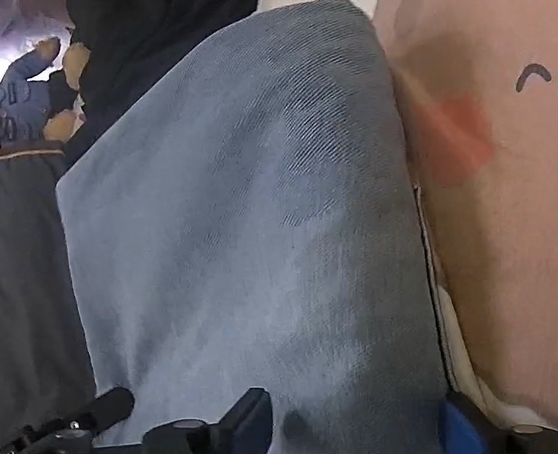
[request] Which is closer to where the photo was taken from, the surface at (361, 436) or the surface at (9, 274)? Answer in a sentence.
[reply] Of the surface at (361, 436) and the surface at (9, 274), the camera is closer to the surface at (361, 436).
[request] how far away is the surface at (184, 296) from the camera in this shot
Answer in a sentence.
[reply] The z-distance from the camera to the surface at (184, 296) is 7.5 inches.
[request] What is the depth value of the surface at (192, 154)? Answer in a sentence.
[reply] The distance from the camera to the surface at (192, 154) comes out to 7.0 inches.
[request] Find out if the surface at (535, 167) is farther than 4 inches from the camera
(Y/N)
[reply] Y.
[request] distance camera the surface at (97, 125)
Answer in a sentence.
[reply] The camera is separated from the surface at (97, 125) by 20.5 inches.
